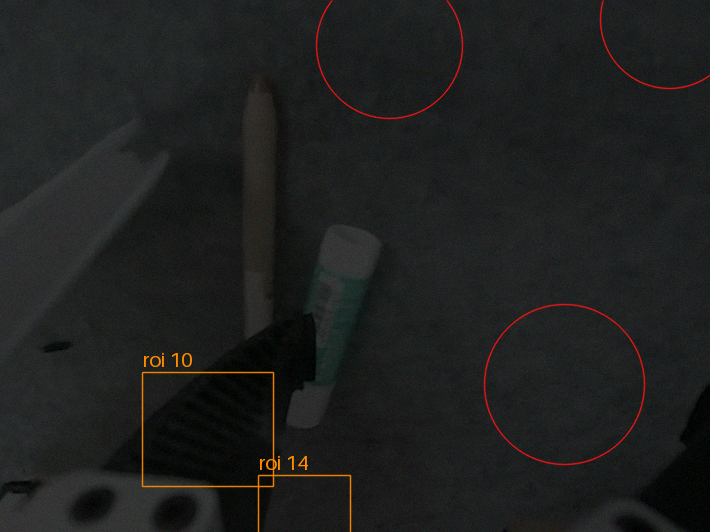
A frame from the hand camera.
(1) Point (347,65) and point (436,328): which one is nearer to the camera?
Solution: point (347,65)
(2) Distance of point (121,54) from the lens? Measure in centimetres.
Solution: 17.2 centimeters
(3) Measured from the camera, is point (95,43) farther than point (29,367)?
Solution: no
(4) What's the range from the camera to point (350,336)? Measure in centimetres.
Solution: 19.3 centimeters
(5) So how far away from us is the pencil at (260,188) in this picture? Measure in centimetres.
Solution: 17.8 centimeters
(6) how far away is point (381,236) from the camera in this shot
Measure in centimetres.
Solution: 18.4 centimeters
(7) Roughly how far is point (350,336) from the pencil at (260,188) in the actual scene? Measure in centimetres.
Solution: 6.5 centimeters
